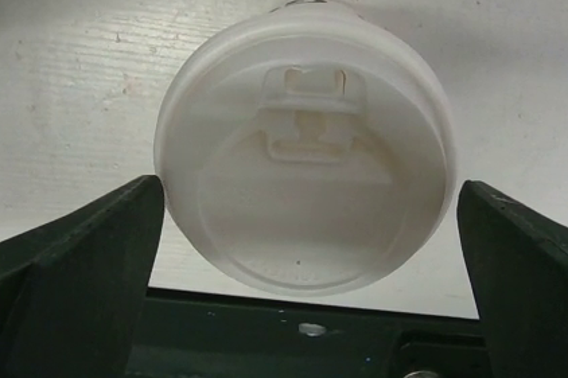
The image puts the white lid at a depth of 0.141 m.
